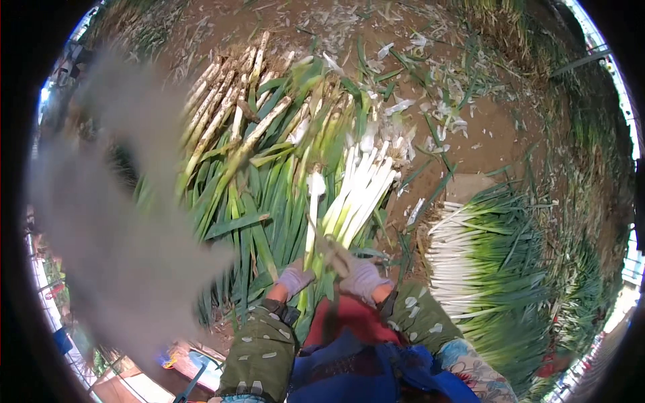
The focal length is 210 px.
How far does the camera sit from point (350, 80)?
27.13 inches

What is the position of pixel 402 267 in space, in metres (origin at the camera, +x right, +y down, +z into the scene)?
(0.416, 0.398, 1.228)

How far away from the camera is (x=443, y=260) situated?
3.554ft

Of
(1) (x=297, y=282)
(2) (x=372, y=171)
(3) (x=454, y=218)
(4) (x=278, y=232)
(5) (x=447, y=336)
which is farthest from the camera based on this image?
(3) (x=454, y=218)

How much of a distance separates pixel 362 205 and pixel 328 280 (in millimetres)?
248

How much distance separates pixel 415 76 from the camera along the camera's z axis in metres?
1.097

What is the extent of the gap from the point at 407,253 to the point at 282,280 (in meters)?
0.959

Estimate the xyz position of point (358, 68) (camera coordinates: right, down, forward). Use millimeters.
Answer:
(133, -864, 1091)

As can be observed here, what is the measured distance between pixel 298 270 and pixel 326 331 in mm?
166

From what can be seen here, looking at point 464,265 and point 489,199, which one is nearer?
point 464,265

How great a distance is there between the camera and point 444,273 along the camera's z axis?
1.047 meters

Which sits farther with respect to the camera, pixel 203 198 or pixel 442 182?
pixel 442 182

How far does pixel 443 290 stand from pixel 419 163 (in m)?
0.774

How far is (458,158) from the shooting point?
119.7 centimetres

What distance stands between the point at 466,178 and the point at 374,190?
94.1 centimetres

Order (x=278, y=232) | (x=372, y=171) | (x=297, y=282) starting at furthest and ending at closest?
1. (x=372, y=171)
2. (x=278, y=232)
3. (x=297, y=282)

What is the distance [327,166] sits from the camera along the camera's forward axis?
654 millimetres

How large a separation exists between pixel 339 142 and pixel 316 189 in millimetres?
208

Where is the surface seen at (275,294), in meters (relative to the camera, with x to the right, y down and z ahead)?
(-0.132, 0.192, 0.400)

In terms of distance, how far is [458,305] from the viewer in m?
0.958

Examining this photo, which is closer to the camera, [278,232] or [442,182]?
[278,232]

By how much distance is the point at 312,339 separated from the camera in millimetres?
418

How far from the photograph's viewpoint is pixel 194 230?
1.435ft
